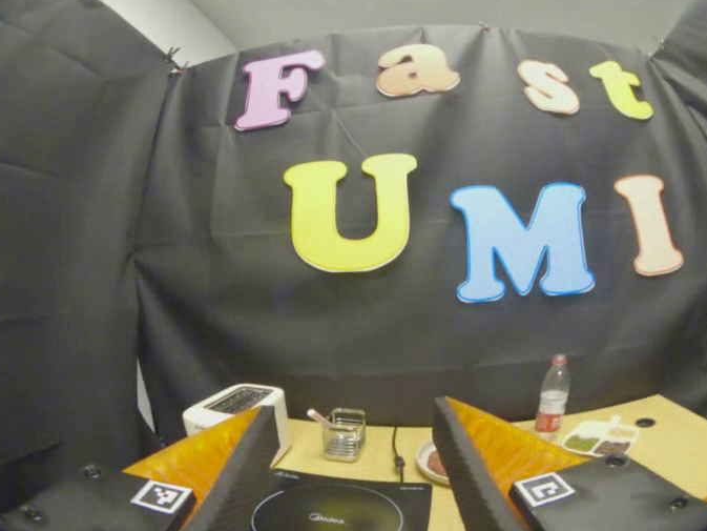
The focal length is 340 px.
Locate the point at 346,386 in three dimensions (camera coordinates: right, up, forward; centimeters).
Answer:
(-1.8, -35.6, 82.1)

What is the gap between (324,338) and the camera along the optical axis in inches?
33.04

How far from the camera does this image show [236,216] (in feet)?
2.970

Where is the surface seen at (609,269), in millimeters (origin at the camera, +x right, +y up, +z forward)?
(684, -15, 707)

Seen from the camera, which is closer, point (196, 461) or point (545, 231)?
point (196, 461)

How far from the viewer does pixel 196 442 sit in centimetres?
10.2

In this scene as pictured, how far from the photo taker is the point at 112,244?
0.842 meters

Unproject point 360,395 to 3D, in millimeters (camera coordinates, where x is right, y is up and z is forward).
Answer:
(20, -383, 812)

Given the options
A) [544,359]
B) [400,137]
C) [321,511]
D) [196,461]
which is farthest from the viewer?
[400,137]

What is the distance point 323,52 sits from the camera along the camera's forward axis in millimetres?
949

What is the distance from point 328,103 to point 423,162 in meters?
0.367

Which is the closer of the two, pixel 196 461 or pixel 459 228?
pixel 196 461

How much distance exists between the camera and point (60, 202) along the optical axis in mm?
666

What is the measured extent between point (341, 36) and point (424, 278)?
100.7 cm

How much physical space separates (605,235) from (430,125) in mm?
594

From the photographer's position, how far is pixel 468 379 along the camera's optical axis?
765mm

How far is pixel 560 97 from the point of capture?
764 millimetres

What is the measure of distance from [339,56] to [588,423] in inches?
55.62

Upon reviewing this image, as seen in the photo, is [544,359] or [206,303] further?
[206,303]

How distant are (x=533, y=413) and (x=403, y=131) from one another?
3.046 feet

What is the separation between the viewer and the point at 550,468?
0.074 metres

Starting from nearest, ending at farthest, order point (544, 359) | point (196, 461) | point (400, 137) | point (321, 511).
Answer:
1. point (196, 461)
2. point (321, 511)
3. point (544, 359)
4. point (400, 137)

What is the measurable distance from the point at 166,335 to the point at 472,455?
1.026 metres
